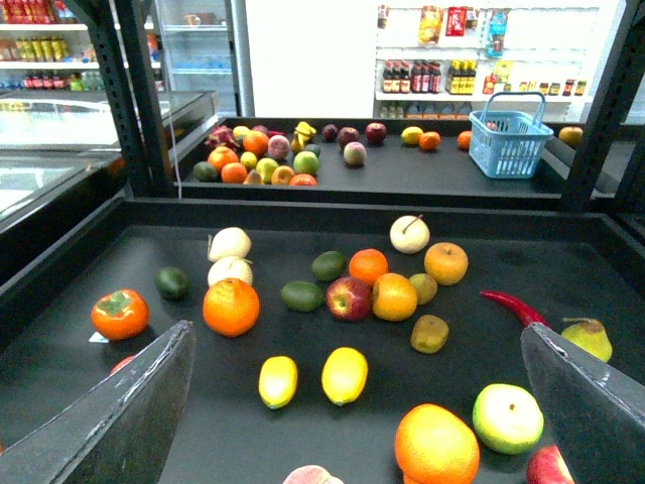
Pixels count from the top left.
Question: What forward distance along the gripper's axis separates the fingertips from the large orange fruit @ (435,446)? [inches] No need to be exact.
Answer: ~8 in

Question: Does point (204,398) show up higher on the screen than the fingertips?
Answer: no

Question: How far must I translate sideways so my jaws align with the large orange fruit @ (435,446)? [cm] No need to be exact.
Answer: right by 12 cm

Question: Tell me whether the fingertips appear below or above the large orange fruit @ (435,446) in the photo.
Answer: above

